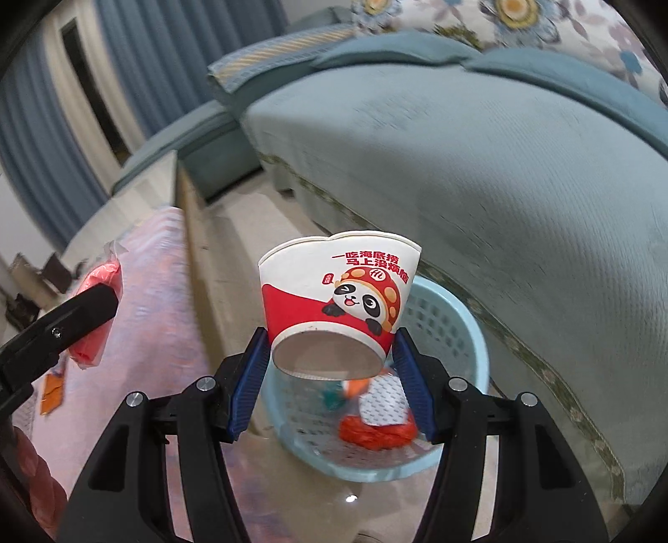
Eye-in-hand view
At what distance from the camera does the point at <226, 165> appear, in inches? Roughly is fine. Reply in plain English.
The point at <226, 165> is at a depth of 44 inches.
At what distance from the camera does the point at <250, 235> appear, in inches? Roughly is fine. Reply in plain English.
The point at <250, 235> is at a depth of 37 inches.
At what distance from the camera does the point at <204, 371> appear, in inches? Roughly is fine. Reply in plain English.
The point at <204, 371> is at a depth of 7 inches.
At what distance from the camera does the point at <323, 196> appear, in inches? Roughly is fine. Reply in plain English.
The point at <323, 196> is at a depth of 24 inches.
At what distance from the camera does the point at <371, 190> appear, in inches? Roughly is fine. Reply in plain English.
The point at <371, 190> is at a depth of 16 inches.
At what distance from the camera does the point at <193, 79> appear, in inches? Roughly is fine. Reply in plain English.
The point at <193, 79> is at a depth of 55 inches.
